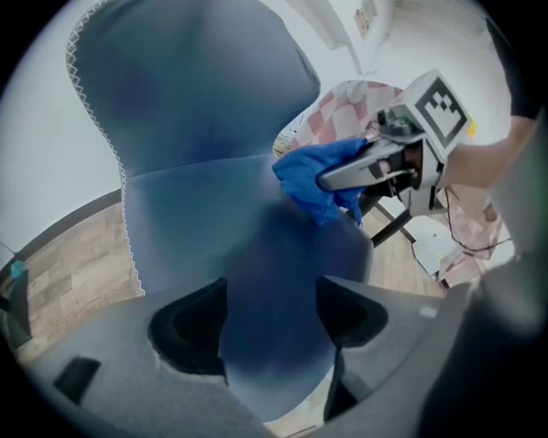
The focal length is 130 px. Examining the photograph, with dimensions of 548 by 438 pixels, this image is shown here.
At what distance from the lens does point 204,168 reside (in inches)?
8.86

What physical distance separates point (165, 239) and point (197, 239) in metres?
0.039

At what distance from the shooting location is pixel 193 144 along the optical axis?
0.199 m

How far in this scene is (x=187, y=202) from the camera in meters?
0.166

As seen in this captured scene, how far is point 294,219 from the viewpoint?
0.218 m

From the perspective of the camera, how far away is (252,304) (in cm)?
11.6

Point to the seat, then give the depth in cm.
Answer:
(214, 223), 16.2 cm

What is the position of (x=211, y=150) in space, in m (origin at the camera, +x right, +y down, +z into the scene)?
(-0.132, -0.138, 0.235)

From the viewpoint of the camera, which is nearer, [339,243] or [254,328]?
[254,328]

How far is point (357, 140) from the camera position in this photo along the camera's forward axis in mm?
113

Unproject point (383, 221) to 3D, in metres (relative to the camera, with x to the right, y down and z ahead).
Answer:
(1.390, 0.060, 1.371)

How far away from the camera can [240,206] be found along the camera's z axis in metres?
0.197

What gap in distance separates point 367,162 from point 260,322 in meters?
0.191

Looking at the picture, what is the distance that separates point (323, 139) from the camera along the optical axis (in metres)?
0.362

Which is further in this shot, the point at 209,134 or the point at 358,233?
the point at 358,233

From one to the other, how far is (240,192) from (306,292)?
0.182m

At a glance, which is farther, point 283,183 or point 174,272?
point 283,183

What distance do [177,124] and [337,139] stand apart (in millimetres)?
394
